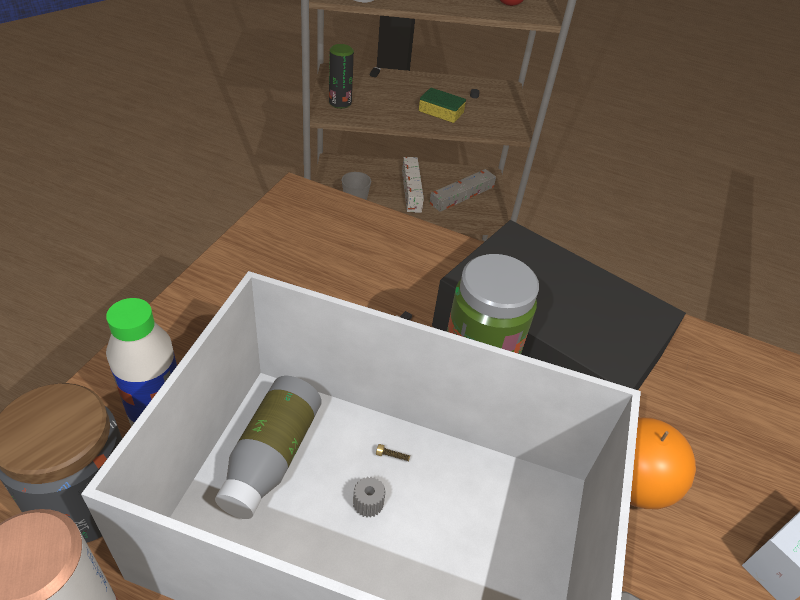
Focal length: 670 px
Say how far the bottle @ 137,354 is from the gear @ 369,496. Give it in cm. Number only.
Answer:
19.7
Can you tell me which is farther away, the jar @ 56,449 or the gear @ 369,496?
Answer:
gear
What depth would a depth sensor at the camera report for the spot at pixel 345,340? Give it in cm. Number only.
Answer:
52.4
